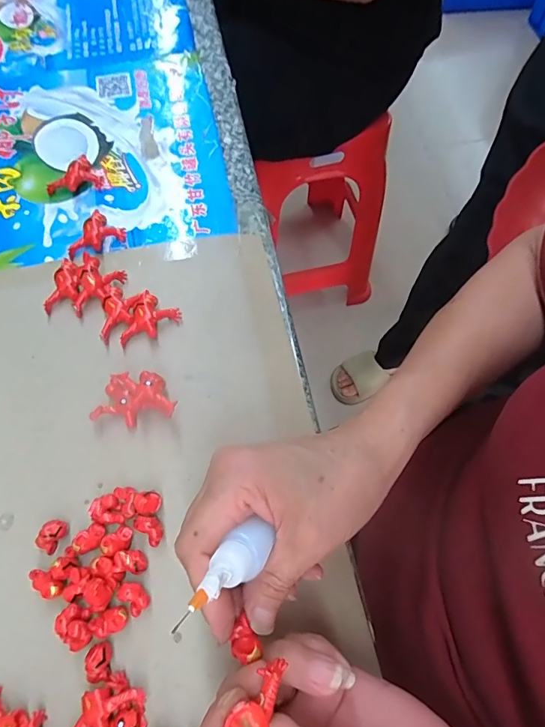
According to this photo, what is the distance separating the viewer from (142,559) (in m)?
0.25

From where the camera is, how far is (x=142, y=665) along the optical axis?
0.23 meters

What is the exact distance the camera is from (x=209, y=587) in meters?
0.15

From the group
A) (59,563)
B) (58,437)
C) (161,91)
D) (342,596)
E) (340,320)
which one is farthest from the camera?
(340,320)

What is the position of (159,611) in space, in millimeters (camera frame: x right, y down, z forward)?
(-70, 153, 244)

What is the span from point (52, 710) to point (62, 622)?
0.05 metres

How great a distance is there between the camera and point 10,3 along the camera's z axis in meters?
0.53

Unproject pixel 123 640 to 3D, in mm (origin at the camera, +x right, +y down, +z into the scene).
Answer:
(-89, 166, 234)

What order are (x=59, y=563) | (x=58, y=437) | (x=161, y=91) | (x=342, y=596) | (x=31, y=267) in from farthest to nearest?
(x=161, y=91), (x=31, y=267), (x=58, y=437), (x=342, y=596), (x=59, y=563)

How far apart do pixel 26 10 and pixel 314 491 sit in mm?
633

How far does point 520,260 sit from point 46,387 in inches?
13.85

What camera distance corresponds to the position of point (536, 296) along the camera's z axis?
289 millimetres

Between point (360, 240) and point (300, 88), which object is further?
point (360, 240)

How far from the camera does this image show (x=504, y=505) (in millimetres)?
210

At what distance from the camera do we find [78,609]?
231mm

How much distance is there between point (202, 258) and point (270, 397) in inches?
5.43

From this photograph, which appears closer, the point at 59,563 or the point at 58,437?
the point at 59,563

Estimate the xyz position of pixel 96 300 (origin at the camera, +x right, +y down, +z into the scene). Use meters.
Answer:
(-0.141, -0.047, 0.344)

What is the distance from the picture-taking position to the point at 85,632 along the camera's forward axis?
8.71 inches

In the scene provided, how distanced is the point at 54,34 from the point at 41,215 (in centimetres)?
25.8

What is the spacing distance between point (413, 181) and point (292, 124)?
1.944 feet

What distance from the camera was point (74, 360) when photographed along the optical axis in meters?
0.32
